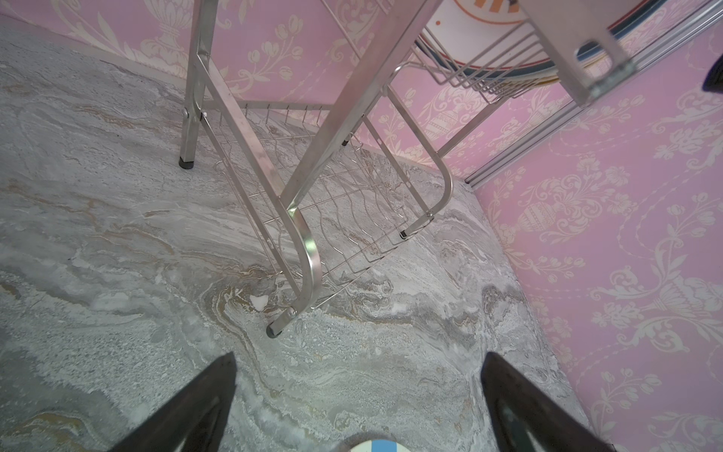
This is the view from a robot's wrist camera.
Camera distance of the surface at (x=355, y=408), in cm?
Its depth is about 30.6 centimeters.
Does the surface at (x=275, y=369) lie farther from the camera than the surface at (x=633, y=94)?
no
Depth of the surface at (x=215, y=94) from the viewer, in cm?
I'd say 22.0 centimeters.
